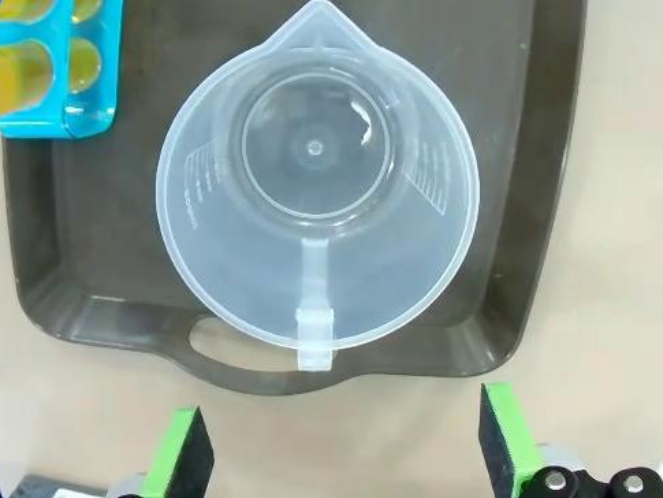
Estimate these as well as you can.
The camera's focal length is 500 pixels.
Give me the direct distance from the point at (97,240) to the point at (196,495). I need it in cm. Format: JSON
Answer:
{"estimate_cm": 19}
Please tell me whether the point at (196,495) or the point at (245,348) is farther from the camera. Format: JSON
Answer:
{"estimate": "point at (245,348)"}
Report the depth value at the point at (544,355). I need it in cm. Format: JSON
Answer:
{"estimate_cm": 31}
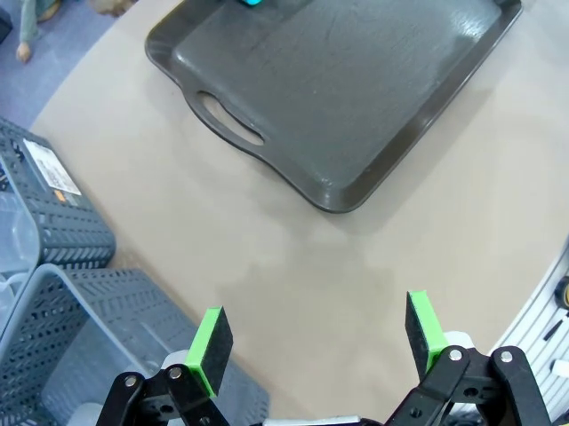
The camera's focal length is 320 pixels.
Give me the direct distance from the point at (57,59) to the point at (61,166). I need it in cm. Format: JSON
Answer:
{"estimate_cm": 174}
Report the depth value at the point at (57,59). I need it in cm. Format: JSON
Answer:
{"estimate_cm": 137}
